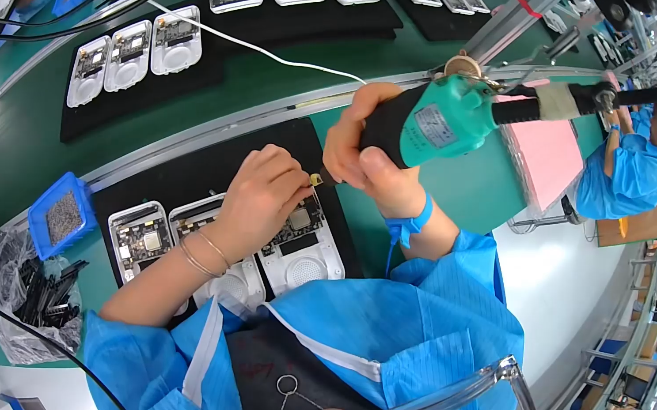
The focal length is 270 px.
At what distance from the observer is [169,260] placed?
0.246 meters

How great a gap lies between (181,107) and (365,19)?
14.09 inches

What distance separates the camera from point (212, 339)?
189mm

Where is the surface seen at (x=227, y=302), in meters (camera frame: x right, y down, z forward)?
(-0.110, 0.109, 0.273)

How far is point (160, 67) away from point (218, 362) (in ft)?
1.464

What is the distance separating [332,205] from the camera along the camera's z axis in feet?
1.183

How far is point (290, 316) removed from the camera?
0.235 meters

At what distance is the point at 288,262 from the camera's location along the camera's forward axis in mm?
347

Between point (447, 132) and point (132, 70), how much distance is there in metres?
0.498

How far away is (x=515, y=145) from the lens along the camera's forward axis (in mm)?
470

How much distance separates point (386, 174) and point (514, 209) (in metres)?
0.493

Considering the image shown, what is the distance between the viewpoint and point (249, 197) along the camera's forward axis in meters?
0.251

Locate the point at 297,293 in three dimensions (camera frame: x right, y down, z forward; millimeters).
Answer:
(-31, 93, 274)

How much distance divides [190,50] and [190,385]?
473mm

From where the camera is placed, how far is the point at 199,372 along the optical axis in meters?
0.161

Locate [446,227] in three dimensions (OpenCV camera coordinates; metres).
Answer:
(0.146, 0.028, 0.311)

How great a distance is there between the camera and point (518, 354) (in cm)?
18.1
